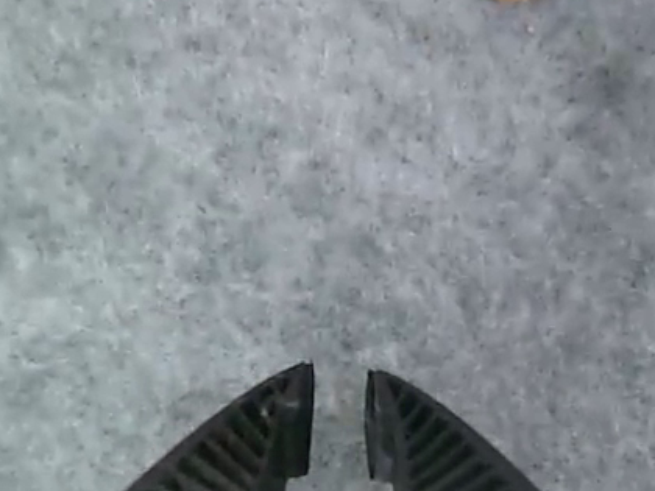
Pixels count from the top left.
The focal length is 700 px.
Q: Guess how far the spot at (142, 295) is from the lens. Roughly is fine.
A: 14 cm.
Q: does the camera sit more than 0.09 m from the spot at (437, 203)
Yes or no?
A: Yes.
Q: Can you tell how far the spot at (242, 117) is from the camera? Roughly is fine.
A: 15 cm.
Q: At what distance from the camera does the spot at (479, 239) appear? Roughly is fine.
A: 14 cm.
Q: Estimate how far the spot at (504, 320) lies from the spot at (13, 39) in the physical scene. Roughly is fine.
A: 11 cm.
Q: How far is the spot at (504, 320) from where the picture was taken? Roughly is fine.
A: 14 cm.
